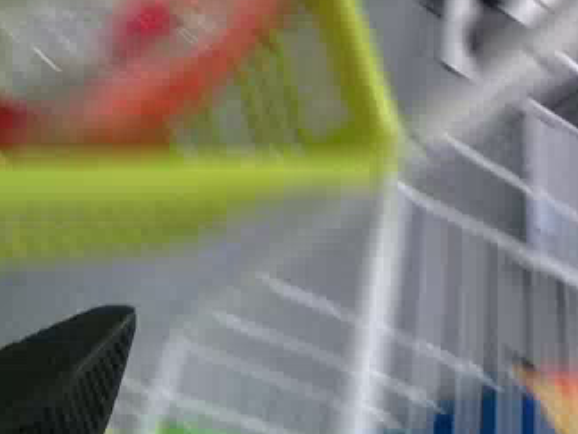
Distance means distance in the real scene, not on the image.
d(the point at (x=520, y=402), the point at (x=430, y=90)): 160 cm
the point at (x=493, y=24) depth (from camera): 214 cm
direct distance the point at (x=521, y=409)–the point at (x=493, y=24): 198 cm
